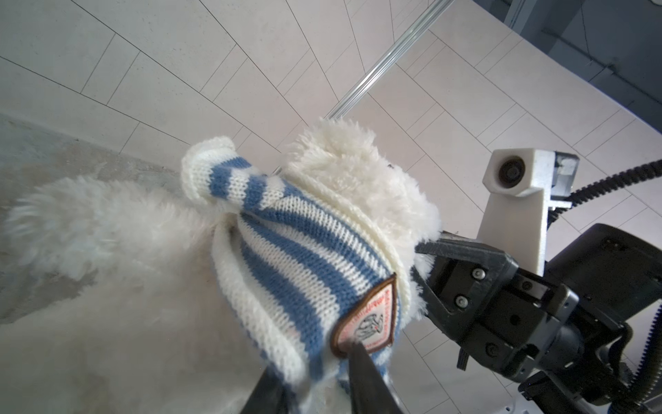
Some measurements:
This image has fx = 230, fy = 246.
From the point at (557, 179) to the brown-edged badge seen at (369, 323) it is 17.5 cm.
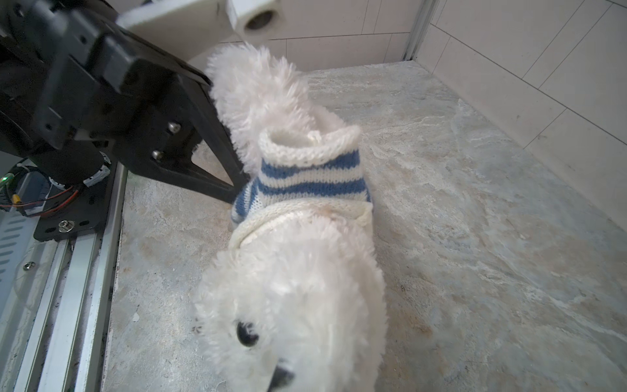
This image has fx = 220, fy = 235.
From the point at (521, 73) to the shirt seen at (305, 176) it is 61.2 cm.
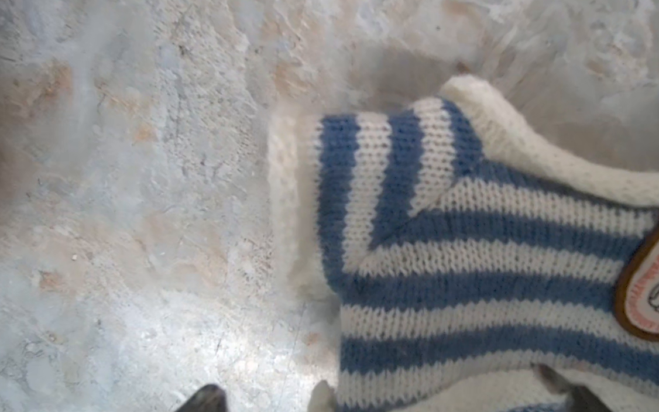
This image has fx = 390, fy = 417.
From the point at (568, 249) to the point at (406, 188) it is 4.8 cm.
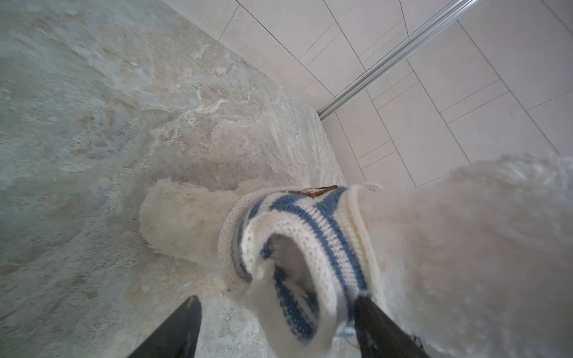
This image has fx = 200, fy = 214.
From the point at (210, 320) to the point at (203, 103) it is 27.9 cm.
